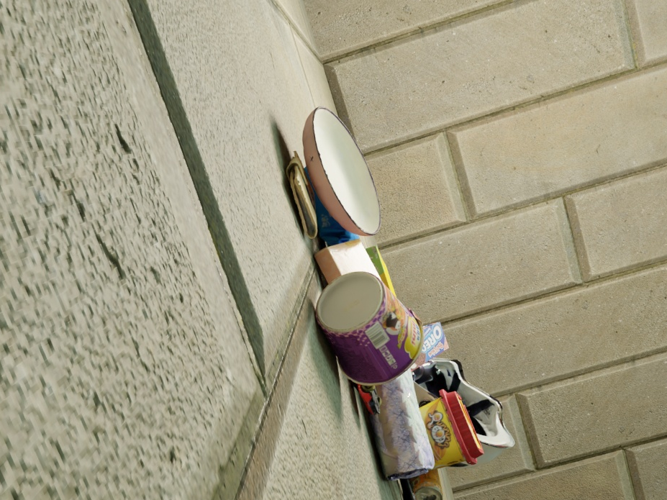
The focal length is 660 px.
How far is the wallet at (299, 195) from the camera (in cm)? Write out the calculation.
Endpoints: (291, 156), (314, 238)
Real size ~ 11.0 cm
Size in the image = sqrt((314 - 291)**2 + (238 - 156)**2) = 85 px
Distance from the camera = focal length * real size / size in the image = 660 * 11.0 / 85 = 85.4 cm
